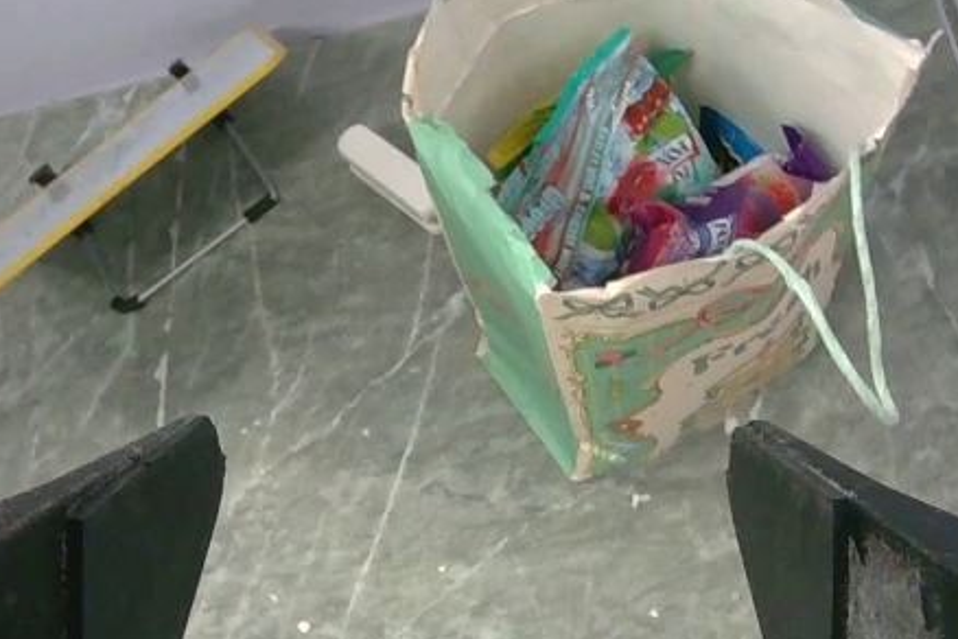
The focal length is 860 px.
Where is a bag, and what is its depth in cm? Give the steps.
Location: (628, 364)
Edges: (417, 146), (885, 139)
Apparent size = sqrt((885 - 417)^2 + (146 - 139)^2) = 468 px
Physical size ≈ 18.5 cm
Depth = focal length * physical size / apparent size = 860 * 18.5 / 468 = 34.0 cm
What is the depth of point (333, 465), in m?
0.588
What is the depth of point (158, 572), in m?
0.122
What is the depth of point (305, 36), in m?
0.745
